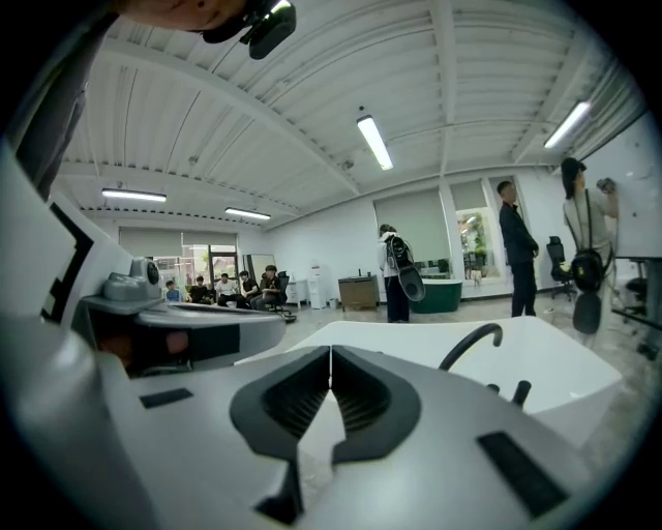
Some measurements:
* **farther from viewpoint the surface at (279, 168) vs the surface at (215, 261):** the surface at (215, 261)
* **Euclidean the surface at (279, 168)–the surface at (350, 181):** 1.43 metres
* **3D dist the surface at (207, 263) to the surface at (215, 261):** 0.26 metres
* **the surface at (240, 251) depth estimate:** 4.61 metres
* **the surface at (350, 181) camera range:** 3.03 metres
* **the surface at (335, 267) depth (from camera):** 4.17 metres
